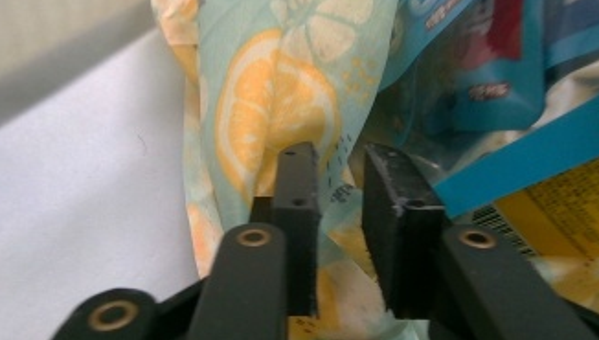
[request] Could you tell me how far apart the surface at x=452, y=26 and the surface at x=113, y=197 really are (mm)? Answer in JSON.
[reply] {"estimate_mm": 107}
[request] Could you tell me how far apart the surface at x=107, y=98 and the surface at x=98, y=177 really are (mm)? Answer in JSON.
[reply] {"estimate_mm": 28}
[request] Could you tell me how far apart the surface at x=511, y=70 and the surface at x=491, y=184 really are (mm)? Answer in JSON.
[reply] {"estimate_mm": 27}
[request] In this picture, how far from the camera is the surface at x=491, y=184 (mm)? Answer in JSON.
[reply] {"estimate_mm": 98}
[request] How far from the camera would you say the surface at x=107, y=98 is (mm)? Answer in JSON.
[reply] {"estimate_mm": 128}
[request] Compared with the surface at x=113, y=197, is the surface at x=511, y=70 farther from the camera? Answer in JSON.
[reply] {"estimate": false}
